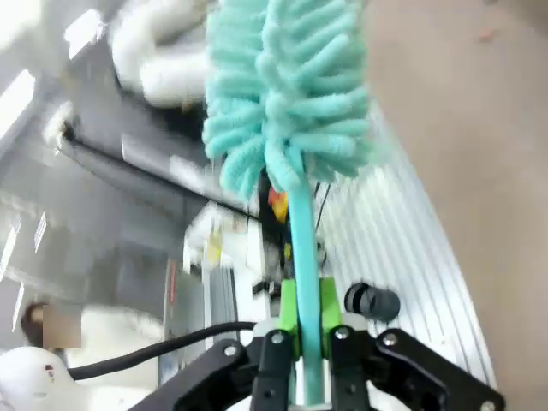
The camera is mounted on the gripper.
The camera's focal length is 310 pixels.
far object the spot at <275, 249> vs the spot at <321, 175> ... the spot at <275, 249>
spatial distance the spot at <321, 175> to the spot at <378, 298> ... 495 millimeters
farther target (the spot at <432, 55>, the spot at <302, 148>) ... the spot at <432, 55>
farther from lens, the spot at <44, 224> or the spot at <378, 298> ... the spot at <44, 224>
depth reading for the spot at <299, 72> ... 108 millimeters
